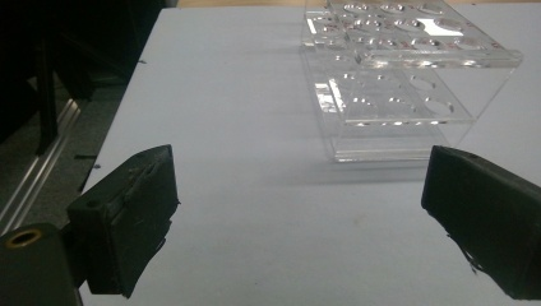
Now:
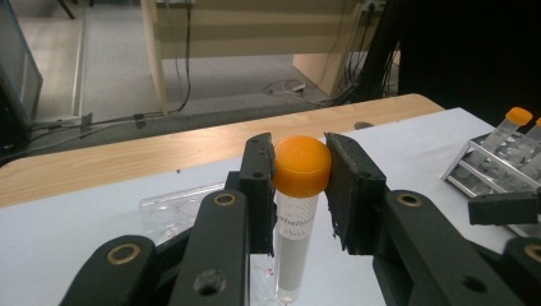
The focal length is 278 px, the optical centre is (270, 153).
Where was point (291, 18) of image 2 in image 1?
out of view
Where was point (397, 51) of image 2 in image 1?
out of view
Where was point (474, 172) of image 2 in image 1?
out of view
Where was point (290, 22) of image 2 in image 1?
out of view
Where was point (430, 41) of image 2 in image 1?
out of view
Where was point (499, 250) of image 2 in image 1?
out of view
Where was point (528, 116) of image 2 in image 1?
out of view
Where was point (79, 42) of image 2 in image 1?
out of view
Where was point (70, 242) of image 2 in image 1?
[234, 31]
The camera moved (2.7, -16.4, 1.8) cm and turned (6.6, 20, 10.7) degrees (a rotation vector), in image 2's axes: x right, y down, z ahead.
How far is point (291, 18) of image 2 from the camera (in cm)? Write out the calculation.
Match in image 1: out of view, so can't triangulate
Depth ≈ 150.1 cm
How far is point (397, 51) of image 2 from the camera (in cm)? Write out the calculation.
Match in image 1: out of view, so can't triangulate
Depth ≈ 145.3 cm
